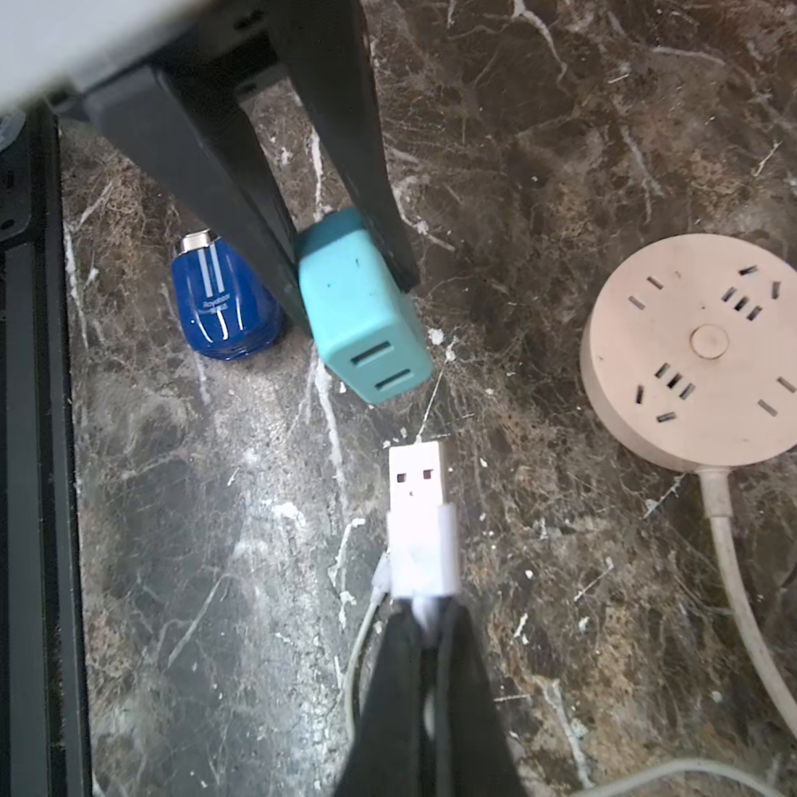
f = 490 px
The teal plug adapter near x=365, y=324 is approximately 27 mm in width.
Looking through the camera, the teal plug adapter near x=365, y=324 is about 132 mm away.
